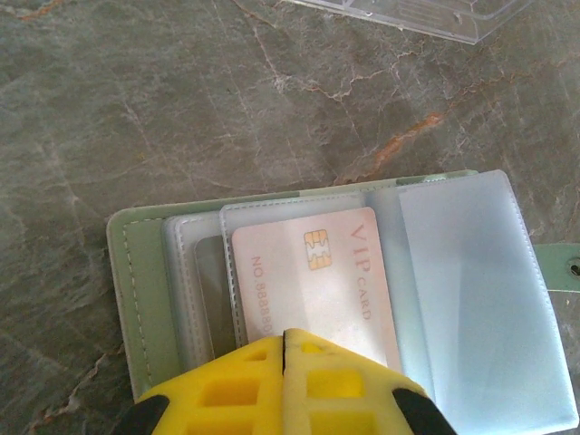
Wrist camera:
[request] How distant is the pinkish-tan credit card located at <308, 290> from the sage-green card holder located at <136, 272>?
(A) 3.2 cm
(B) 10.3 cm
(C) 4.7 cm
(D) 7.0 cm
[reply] C
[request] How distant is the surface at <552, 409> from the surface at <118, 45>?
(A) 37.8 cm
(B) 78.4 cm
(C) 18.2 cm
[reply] C
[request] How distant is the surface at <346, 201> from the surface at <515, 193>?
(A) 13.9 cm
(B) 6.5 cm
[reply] A
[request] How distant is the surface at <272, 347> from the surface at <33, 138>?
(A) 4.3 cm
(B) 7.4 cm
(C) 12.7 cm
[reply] B
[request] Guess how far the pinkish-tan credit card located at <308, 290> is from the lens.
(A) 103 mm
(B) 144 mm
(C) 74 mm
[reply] A
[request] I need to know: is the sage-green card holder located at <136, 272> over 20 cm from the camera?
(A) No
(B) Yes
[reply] A
